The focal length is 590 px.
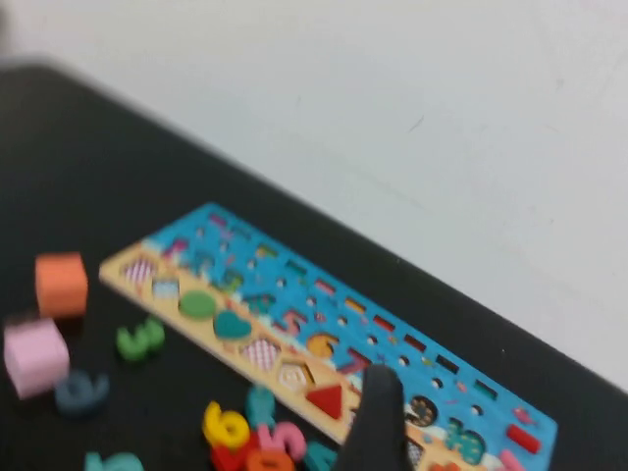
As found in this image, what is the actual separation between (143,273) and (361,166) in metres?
0.294

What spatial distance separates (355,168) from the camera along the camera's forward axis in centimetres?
73.0

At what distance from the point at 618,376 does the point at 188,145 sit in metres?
0.599

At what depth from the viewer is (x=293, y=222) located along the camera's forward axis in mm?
736

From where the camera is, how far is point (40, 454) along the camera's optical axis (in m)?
0.424

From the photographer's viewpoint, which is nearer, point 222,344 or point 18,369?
point 18,369

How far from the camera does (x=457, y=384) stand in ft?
2.014

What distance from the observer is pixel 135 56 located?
2.664 feet

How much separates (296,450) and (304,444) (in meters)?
0.012

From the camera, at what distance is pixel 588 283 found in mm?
658

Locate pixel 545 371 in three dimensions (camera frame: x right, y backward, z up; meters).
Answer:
(0.271, -0.680, -0.147)

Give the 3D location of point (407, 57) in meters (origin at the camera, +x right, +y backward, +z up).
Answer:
(0.109, -0.638, 0.199)

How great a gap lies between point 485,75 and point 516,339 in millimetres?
309

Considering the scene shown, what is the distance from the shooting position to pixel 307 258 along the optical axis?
69.3cm

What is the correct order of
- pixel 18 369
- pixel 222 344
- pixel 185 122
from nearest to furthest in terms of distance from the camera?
pixel 18 369, pixel 222 344, pixel 185 122

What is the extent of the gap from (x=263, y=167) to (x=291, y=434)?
404mm

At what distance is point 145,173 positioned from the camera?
71.7cm

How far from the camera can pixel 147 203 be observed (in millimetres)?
675

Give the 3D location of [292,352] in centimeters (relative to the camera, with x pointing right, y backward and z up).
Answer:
(-1.3, -57.1, -10.7)

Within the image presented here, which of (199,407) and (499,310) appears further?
(499,310)

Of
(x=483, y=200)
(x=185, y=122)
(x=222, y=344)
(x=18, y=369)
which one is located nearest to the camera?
(x=18, y=369)

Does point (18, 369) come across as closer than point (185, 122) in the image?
Yes

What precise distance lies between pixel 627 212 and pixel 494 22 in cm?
23.4
